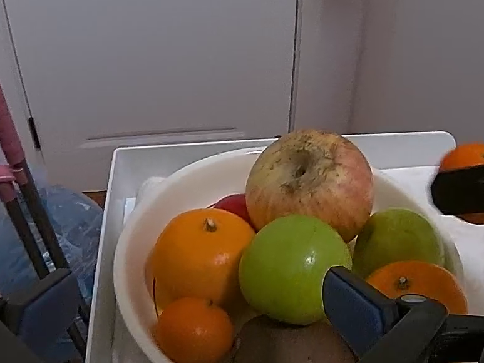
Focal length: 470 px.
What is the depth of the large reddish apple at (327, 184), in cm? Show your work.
Real size ≈ 6.8 cm
Edges: (248, 174), (373, 191)
Apparent size = sqrt((373 - 248)^2 + (191 - 174)^2) = 126 px
Depth = focal length * real size / apparent size = 470 * 6.8 / 126 = 25.4 cm
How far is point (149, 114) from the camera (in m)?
1.31
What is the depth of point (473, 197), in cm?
14.3
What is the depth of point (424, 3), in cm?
83.8
